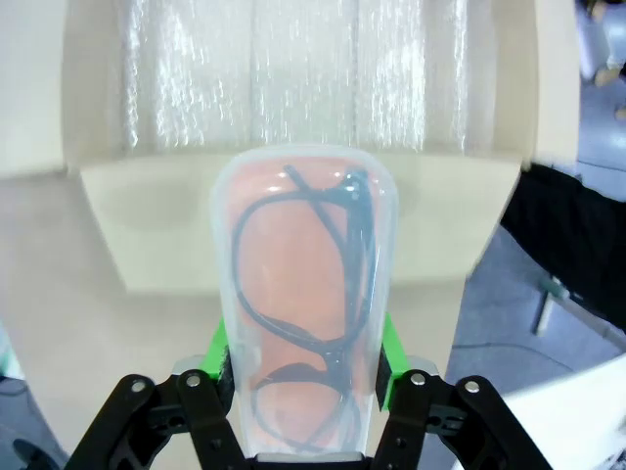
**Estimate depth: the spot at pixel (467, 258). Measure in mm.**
328 millimeters

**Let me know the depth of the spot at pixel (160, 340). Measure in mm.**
368 millimeters

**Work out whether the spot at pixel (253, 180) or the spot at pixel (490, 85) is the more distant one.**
the spot at pixel (490, 85)

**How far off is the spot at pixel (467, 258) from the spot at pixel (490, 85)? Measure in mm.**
170 millimeters

